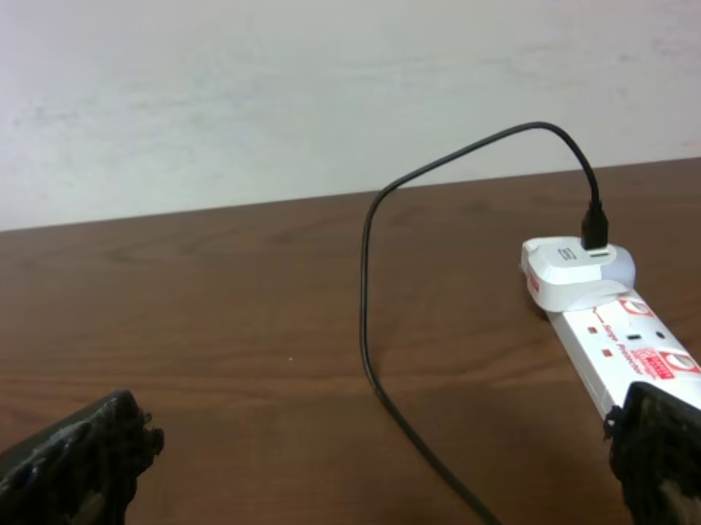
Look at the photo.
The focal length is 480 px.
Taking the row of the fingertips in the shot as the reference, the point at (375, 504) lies below it.
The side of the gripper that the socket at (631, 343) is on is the right.
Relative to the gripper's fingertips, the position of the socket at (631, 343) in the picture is higher.
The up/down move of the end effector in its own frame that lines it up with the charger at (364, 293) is 5 inches down.
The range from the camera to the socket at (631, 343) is 12 inches.
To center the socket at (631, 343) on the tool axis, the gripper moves 6 inches right and 4 inches down.
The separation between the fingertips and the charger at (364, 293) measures 12 inches.
